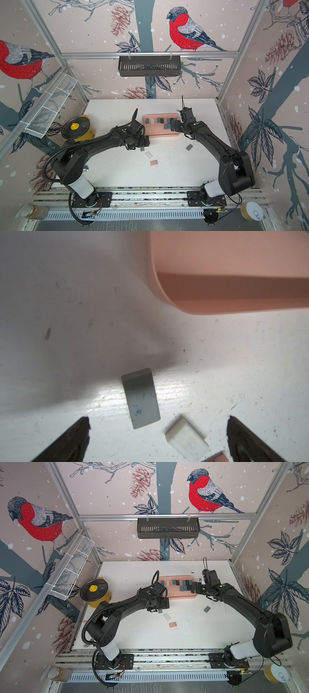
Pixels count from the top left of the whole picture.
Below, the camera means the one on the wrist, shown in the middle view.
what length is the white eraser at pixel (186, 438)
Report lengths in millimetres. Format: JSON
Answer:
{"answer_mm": 48}
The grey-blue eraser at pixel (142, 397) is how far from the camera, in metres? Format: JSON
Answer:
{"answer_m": 0.118}
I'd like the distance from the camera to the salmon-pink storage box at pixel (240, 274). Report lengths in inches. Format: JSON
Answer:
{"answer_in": 5.0}
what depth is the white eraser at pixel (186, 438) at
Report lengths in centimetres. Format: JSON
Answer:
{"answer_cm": 13.8}
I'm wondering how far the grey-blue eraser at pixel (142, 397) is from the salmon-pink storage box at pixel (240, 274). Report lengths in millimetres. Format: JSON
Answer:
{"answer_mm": 132}
